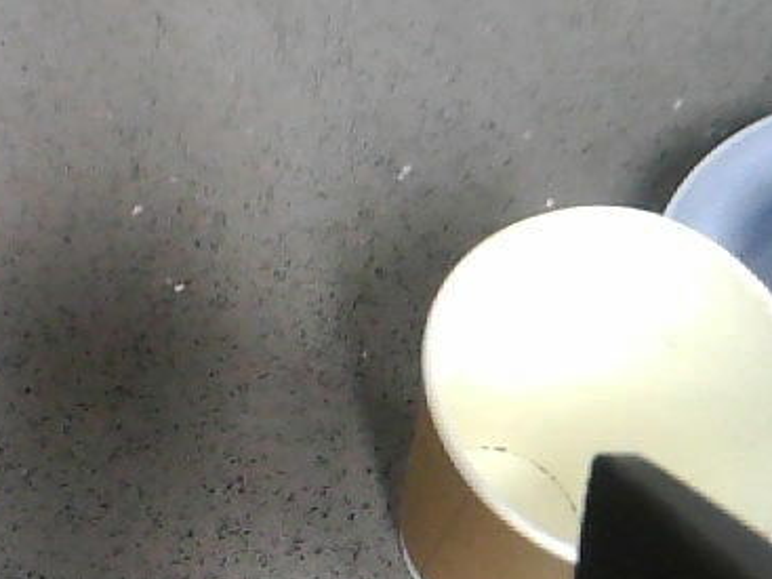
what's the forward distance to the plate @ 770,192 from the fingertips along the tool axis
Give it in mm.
271 mm
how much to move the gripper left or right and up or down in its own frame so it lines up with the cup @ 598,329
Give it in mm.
Right 94 mm and down 42 mm
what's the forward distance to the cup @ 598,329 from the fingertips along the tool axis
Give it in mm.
147 mm
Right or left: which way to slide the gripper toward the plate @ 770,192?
Right
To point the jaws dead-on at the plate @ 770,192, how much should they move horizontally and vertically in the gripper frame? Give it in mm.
Right 199 mm and down 44 mm
